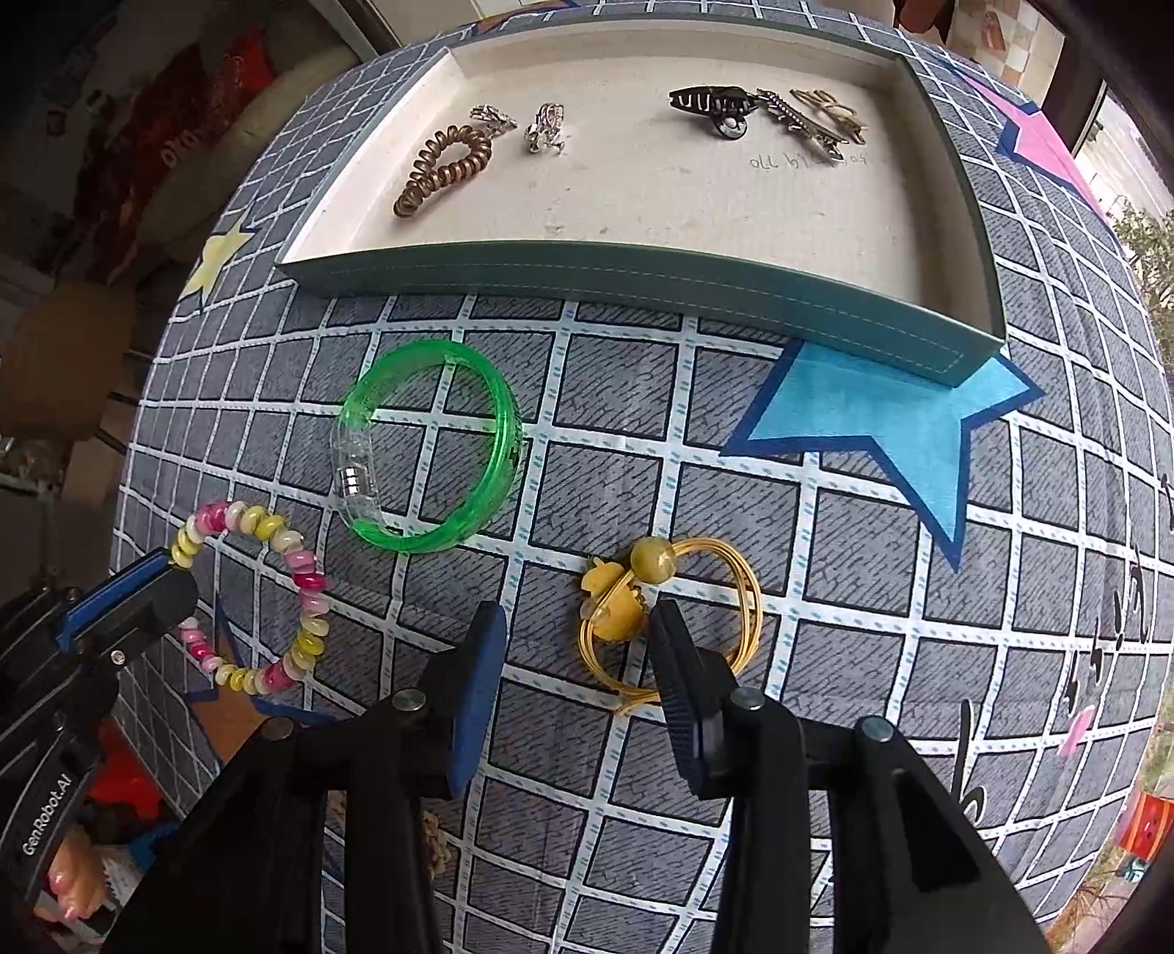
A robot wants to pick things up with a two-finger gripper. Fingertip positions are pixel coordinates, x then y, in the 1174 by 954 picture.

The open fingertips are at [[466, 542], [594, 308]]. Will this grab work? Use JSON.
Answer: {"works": false, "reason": "finger_hits_object"}

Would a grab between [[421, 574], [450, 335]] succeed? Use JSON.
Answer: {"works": true}

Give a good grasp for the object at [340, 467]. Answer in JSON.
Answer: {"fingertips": [[376, 559], [479, 336]]}

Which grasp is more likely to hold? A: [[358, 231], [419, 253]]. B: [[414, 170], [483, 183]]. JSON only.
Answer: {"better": "B", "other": "misses"}

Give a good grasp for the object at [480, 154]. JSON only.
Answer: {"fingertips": [[393, 193], [458, 205]]}

